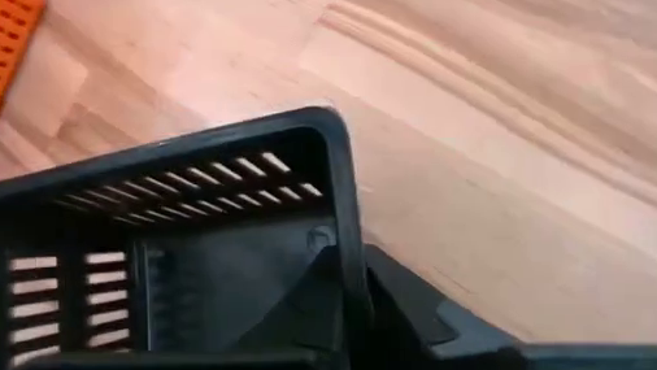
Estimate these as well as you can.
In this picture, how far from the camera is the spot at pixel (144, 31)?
19.2 centimetres
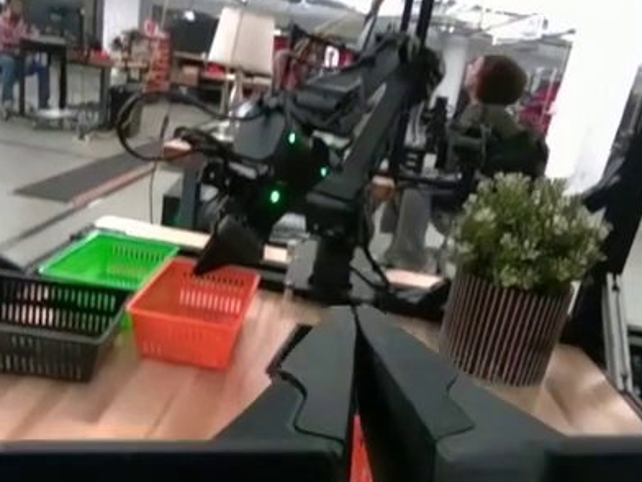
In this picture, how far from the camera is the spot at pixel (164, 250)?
69.2 centimetres
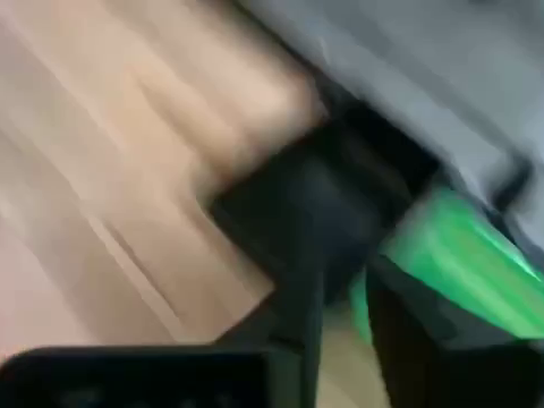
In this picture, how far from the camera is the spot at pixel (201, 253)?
28.3 centimetres
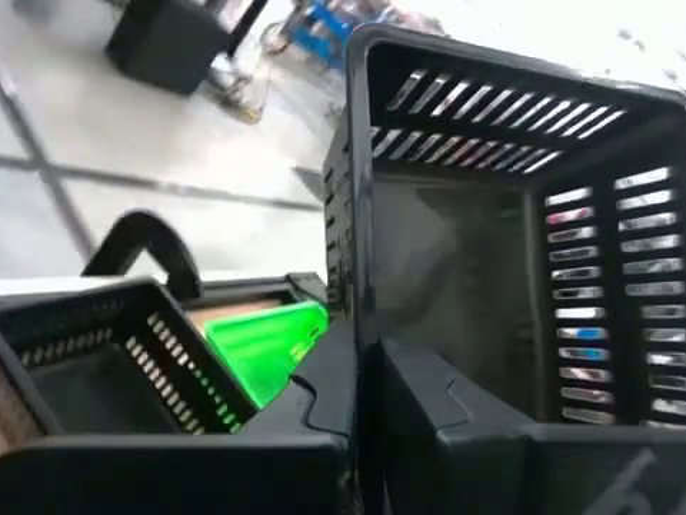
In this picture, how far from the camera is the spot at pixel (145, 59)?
267.4 centimetres
